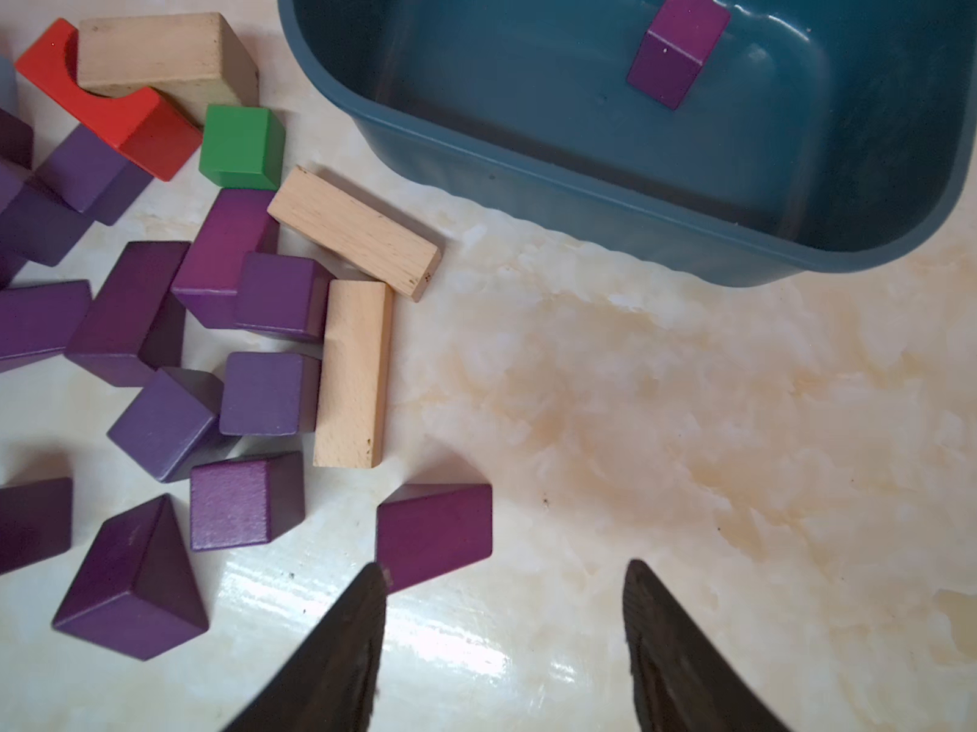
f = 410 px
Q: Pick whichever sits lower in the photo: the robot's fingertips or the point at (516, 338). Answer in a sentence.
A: In the photo, the robot's fingertips appear lower than the point at (516, 338).
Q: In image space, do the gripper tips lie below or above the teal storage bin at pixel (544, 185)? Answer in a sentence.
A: The gripper tips appear below the teal storage bin at pixel (544, 185) in the image.
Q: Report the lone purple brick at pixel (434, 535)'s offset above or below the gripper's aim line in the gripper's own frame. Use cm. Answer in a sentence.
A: The up/down offset of the lone purple brick at pixel (434, 535) from the tool axis, in the gripper's own frame, is 4.0 cm down.
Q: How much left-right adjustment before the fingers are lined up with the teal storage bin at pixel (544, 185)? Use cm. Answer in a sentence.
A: The lateral move that lines the hand up with the teal storage bin at pixel (544, 185) is 1.4 cm to the right.
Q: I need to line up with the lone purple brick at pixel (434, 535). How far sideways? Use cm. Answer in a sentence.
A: The lateral offset of the lone purple brick at pixel (434, 535) from the gripper fingertips is 2.6 cm to the left.
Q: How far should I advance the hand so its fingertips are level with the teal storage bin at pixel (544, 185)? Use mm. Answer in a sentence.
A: The remaining forward travel before the fingers are even with the teal storage bin at pixel (544, 185) is 84 mm.
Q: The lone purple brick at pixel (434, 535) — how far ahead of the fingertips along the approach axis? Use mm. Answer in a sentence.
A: For the fingertips to be even with the lone purple brick at pixel (434, 535), the arm must advance 48 mm.
